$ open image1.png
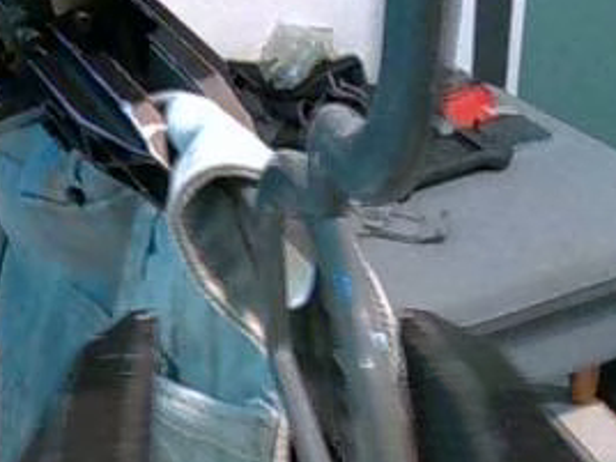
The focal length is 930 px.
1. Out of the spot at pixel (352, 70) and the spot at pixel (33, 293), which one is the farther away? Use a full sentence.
Between the spot at pixel (352, 70) and the spot at pixel (33, 293), the one lying at greater depth is the spot at pixel (352, 70).
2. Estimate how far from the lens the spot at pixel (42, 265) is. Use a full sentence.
The distance from the camera to the spot at pixel (42, 265) is 10.5 inches.
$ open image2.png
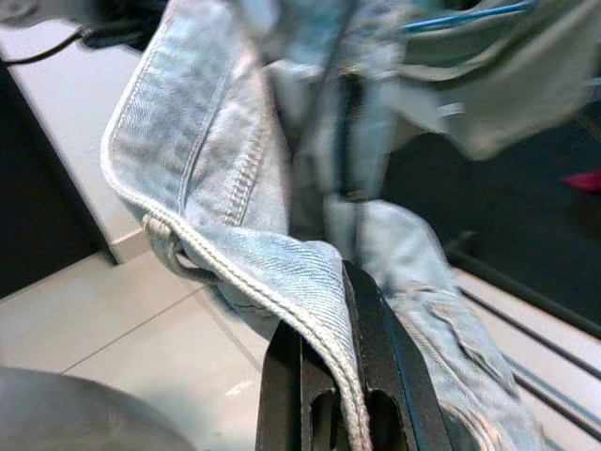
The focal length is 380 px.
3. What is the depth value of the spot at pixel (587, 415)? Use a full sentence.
The scene depth at the spot at pixel (587, 415) is 28.4 inches.
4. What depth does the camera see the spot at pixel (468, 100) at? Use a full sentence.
From the lens, the spot at pixel (468, 100) is about 20.4 inches away.
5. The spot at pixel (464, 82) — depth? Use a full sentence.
In camera coordinates, the spot at pixel (464, 82) has a depth of 20.2 inches.
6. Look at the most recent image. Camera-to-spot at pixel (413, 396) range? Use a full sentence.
The distance between the lens and the spot at pixel (413, 396) is 2.5 inches.
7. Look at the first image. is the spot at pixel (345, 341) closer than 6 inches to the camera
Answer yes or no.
Yes.
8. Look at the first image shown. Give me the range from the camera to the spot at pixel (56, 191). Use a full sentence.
The image puts the spot at pixel (56, 191) at a depth of 9.6 inches.
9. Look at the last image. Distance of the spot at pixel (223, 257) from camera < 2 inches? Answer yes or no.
No.
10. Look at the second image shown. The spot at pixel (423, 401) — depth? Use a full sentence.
From where the picture was taken, the spot at pixel (423, 401) is about 2.5 inches away.
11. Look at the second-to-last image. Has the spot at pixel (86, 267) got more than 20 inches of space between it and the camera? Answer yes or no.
No.
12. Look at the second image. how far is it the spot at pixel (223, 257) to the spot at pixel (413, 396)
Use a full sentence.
The spot at pixel (223, 257) and the spot at pixel (413, 396) sit about 1.7 inches from each other.
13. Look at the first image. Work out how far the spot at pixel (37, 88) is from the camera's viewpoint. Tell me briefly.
The depth of the spot at pixel (37, 88) is 8.8 inches.
